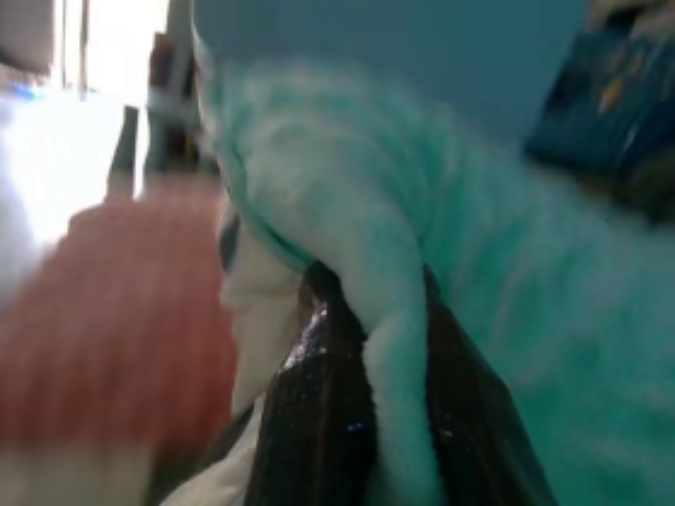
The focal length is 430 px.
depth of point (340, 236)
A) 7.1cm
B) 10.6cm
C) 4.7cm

A

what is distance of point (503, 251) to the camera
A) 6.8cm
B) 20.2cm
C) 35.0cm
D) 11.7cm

D

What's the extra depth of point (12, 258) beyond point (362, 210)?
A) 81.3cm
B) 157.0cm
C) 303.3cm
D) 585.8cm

A

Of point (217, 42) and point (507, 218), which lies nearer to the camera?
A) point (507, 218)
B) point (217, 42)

A

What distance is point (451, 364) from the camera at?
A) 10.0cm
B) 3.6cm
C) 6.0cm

C

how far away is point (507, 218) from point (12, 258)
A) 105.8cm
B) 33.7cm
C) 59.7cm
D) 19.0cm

A

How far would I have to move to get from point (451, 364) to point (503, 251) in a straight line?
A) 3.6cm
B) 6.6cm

B

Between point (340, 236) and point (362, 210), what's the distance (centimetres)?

0.7cm

